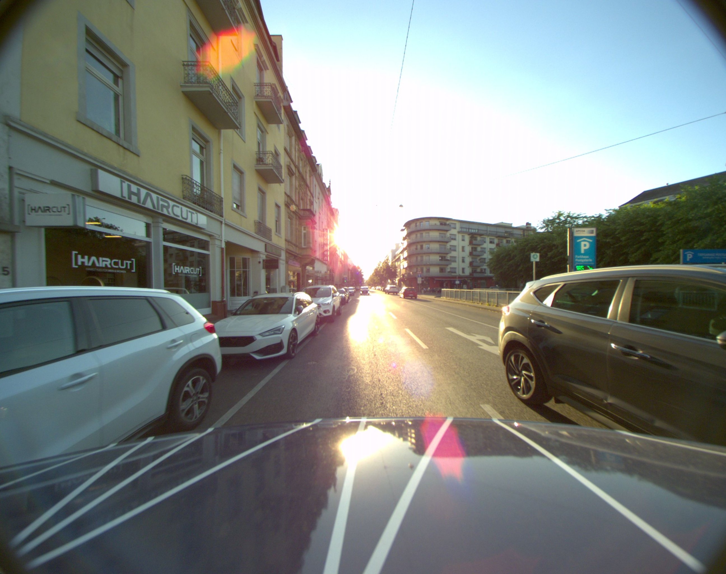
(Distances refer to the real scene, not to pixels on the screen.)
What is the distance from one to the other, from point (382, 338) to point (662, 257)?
1974 cm

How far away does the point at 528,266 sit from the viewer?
29.2 meters

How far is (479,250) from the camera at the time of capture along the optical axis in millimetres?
67251

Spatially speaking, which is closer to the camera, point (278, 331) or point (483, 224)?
point (278, 331)

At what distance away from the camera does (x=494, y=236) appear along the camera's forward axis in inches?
2767

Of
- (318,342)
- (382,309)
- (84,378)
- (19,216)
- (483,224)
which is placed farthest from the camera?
(483,224)

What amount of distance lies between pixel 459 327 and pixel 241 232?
11.3 m

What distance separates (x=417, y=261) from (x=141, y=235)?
58.1 m

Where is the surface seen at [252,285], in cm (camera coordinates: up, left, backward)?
(27, 681, -1556)

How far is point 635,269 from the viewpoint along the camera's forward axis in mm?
18726

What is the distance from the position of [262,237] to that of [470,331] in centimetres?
1265

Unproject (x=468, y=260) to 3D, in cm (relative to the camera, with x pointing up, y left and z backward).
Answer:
(760, -2699, -6638)

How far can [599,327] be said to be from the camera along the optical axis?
2.60 m

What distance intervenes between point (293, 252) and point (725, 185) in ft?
87.5

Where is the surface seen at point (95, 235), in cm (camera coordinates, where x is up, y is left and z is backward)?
(133, 662, -626)

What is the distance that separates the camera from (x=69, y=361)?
5.90 feet

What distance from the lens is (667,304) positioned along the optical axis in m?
1.90

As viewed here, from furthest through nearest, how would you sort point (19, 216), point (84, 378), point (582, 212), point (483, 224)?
point (483, 224) > point (582, 212) > point (19, 216) > point (84, 378)

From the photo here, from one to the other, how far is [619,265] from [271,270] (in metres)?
26.9

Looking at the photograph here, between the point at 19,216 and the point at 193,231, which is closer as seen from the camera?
the point at 19,216

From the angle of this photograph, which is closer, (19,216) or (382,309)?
(19,216)

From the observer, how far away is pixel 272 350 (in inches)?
196

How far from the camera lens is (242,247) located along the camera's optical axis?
13234 mm
